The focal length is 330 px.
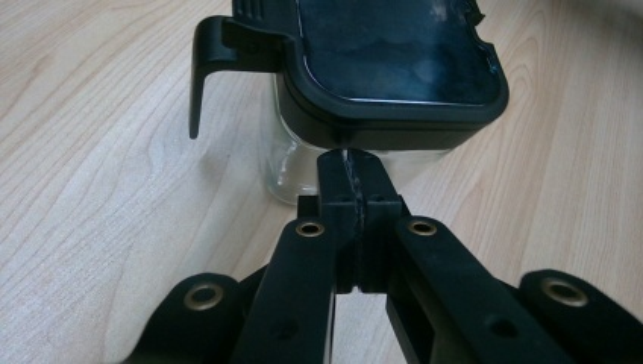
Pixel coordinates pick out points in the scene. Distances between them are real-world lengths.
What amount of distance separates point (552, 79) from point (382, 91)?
0.237 meters

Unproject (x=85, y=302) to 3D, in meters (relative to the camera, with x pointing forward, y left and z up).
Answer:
(0.131, 0.095, -0.048)

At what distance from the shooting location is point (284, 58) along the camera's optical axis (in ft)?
0.283

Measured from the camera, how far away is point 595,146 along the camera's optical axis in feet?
0.772

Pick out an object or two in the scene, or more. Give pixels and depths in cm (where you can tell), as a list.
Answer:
- black square lid (395, 69): 8.9 cm
- clear glass jar (293, 161)

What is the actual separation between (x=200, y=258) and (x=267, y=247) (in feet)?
0.099

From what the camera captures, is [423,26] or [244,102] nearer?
[423,26]

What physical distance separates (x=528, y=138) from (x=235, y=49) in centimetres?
21.1

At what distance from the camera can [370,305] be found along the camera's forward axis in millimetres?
157

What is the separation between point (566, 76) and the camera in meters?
0.257

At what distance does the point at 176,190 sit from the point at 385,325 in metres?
0.118

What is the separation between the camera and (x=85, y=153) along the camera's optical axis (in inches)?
6.00

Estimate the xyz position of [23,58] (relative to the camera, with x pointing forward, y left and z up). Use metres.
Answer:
(0.163, 0.148, 0.062)

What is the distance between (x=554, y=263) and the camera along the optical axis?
190 millimetres

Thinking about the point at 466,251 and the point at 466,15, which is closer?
the point at 466,251

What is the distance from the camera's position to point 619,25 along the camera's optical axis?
30.4 centimetres

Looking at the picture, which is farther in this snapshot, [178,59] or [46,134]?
[178,59]

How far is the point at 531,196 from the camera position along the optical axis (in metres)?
0.205
